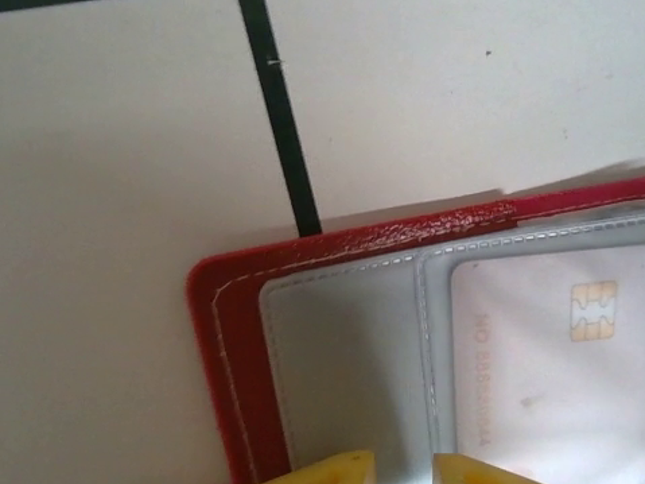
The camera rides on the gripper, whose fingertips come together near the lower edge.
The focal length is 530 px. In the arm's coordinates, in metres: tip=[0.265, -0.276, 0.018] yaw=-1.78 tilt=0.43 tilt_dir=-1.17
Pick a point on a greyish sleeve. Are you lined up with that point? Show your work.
Greyish sleeve: pixel (345, 361)
Going straight down, the gripper lands at: (394, 463)
Gap right in the picture ≈ -0.008 m
Gap up in the picture ≈ 0.021 m
Picture right, in the arm's axes = (cos(yaw), sin(yaw)) = (cos(-1.78), sin(-1.78)) = (-0.208, -0.978)
Picture up, in the arm's axes = (-sin(yaw), cos(yaw)) = (0.978, -0.208)
Move = gap right × picture right + gap up × picture up = -0.008 × (-0.208, -0.978) + 0.021 × (0.978, -0.208) = (0.022, 0.003) m
Target = tip + move = (0.265, -0.276) + (0.022, 0.003) = (0.287, -0.273) m
Distance to move = √(0.022² + 0.003²) = 0.022 m
Lined up (within 0.02 m)? 0.022 ≥ 0.02, so no
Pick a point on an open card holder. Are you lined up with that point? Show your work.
Open card holder: pixel (226, 375)
Going straight down, the gripper lands at: (394, 463)
Gap right in the picture ≈ -0.028 m
Gap up in the picture ≈ 0.020 m
Picture right, in the arm's axes = (cos(yaw), sin(yaw)) = (cos(-1.78), sin(-1.78)) = (-0.208, -0.978)
Picture up, in the arm's axes = (-sin(yaw), cos(yaw)) = (0.978, -0.208)
Move = gap right × picture right + gap up × picture up = -0.028 × (-0.208, -0.978) + 0.020 × (0.978, -0.208) = (0.025, 0.023) m
Target = tip + move = (0.265, -0.276) + (0.025, 0.023) = (0.290, -0.253) m
Distance to move = √(0.025² + 0.023²) = 0.034 m
Lined up (within 0.02 m)? 0.034 ≥ 0.02, so no
